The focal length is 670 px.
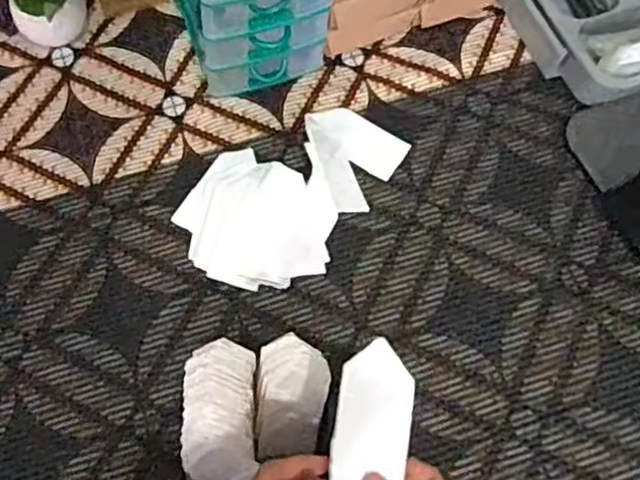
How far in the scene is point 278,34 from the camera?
2.195 feet

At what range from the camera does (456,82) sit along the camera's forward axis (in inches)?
30.25

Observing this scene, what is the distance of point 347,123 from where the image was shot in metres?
0.73

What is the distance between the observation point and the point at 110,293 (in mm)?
639

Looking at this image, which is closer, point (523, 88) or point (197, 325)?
point (197, 325)

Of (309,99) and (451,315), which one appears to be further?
(309,99)

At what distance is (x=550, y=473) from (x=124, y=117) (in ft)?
1.78

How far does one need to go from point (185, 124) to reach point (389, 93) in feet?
0.76

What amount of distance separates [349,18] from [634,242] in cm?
36.7

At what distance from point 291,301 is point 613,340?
0.984 ft

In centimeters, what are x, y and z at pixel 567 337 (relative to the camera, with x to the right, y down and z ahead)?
(22.7, 8.9, 65.5)

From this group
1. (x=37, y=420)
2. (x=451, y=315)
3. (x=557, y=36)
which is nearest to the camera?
(x=37, y=420)

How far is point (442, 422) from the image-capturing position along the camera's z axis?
0.62 m

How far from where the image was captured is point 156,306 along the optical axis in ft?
2.09

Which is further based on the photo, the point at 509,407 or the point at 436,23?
the point at 436,23

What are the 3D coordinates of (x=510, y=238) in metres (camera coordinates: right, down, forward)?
(0.185, -0.003, 0.689)

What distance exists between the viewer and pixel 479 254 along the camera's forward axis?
2.236ft

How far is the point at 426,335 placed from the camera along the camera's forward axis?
25.35 inches

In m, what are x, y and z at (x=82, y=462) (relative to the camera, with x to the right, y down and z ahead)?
(-0.210, 0.195, 0.577)

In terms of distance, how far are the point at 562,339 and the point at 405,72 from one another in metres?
0.33

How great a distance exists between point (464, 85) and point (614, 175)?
18.3 centimetres

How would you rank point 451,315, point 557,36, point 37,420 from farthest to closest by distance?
point 557,36
point 451,315
point 37,420

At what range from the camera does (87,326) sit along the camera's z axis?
62.5 cm
